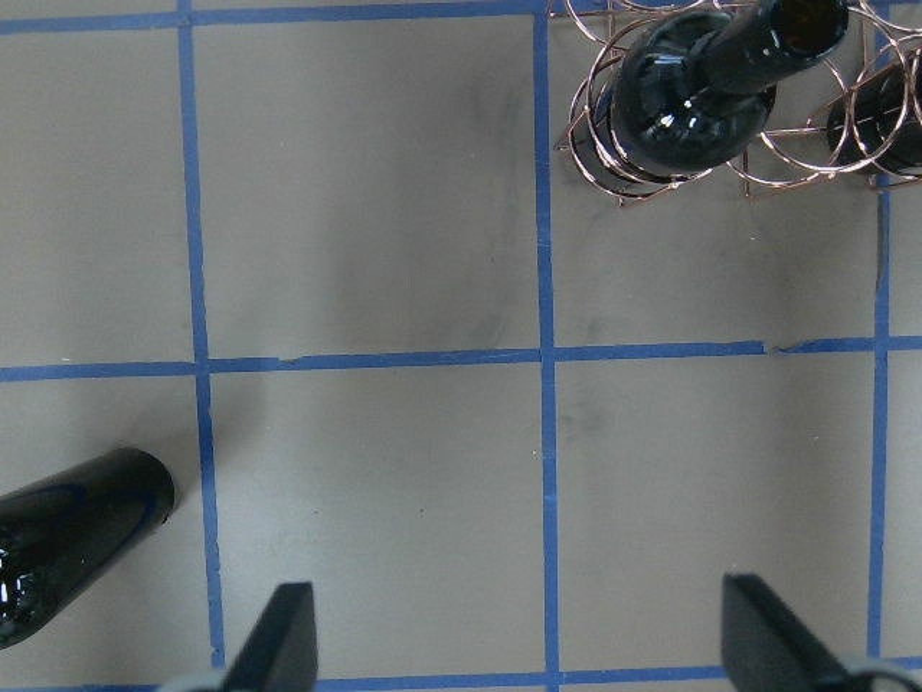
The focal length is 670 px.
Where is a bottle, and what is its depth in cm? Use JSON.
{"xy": [68, 525], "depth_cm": 35.4}
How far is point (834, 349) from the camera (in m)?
0.471
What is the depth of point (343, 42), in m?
0.453
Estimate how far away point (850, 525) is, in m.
0.481
